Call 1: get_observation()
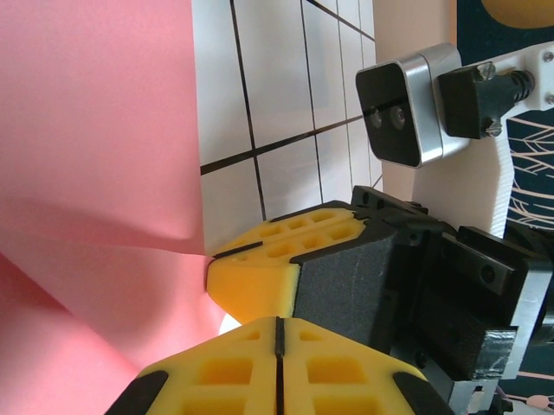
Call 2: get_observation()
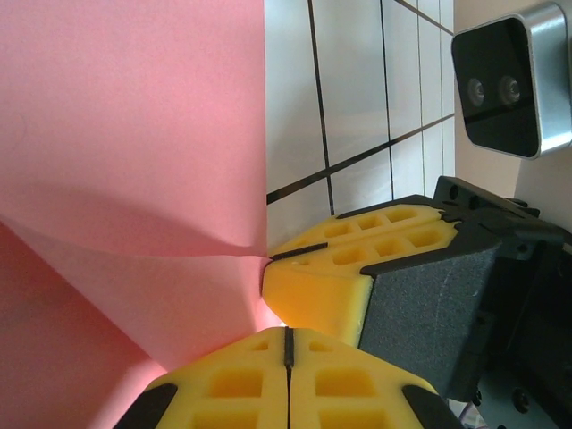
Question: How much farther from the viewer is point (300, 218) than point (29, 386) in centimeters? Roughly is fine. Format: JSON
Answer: {"estimate_cm": 8}

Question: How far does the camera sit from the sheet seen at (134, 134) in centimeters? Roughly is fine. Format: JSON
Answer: {"estimate_cm": 9}

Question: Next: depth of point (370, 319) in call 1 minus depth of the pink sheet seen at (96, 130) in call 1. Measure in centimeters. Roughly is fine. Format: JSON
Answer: {"estimate_cm": 2}

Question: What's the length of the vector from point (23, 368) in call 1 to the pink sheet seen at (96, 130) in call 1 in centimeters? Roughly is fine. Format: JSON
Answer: {"estimate_cm": 7}

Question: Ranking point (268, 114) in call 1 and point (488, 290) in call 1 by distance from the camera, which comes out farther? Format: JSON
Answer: {"estimate": "point (268, 114) in call 1"}

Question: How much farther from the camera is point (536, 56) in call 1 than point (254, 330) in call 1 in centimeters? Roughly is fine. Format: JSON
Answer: {"estimate_cm": 3}

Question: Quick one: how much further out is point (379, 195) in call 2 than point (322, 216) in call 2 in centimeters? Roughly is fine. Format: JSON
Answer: {"estimate_cm": 7}

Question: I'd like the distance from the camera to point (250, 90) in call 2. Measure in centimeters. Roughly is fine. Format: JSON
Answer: {"estimate_cm": 12}

